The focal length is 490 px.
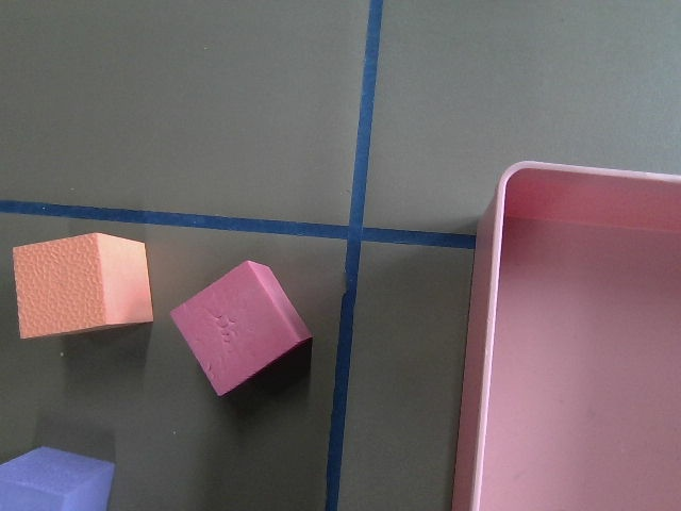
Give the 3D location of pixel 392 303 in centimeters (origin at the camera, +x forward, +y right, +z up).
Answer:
(35.5, 3.6, -3.6)

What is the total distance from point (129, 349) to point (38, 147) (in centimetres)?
17.7

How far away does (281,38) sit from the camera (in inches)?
14.91

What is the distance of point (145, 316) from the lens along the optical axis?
1.175 ft

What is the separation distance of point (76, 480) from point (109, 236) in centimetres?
16.4

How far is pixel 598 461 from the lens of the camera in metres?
0.332

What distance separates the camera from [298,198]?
367 millimetres

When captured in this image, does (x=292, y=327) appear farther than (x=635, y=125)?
No

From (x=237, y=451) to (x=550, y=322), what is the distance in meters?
0.241

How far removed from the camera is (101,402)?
36.8 cm

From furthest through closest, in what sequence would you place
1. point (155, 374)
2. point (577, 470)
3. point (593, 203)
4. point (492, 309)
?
point (155, 374)
point (577, 470)
point (593, 203)
point (492, 309)

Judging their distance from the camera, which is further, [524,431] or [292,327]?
[524,431]

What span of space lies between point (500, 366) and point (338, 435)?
12.4 centimetres

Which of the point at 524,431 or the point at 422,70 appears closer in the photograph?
the point at 524,431

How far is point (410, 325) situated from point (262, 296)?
112mm

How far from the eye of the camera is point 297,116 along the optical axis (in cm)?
37.3

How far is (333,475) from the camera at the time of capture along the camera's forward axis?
34.9 centimetres

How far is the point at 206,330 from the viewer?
306 mm

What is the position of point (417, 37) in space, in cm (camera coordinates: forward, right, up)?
(37.0, 5.7, 16.2)

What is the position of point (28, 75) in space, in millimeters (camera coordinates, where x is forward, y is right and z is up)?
(395, -253, 144)

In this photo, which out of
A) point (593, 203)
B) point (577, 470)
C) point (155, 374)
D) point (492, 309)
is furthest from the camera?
point (155, 374)

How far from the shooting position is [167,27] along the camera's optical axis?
388mm

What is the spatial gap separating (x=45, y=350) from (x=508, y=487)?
0.352 m
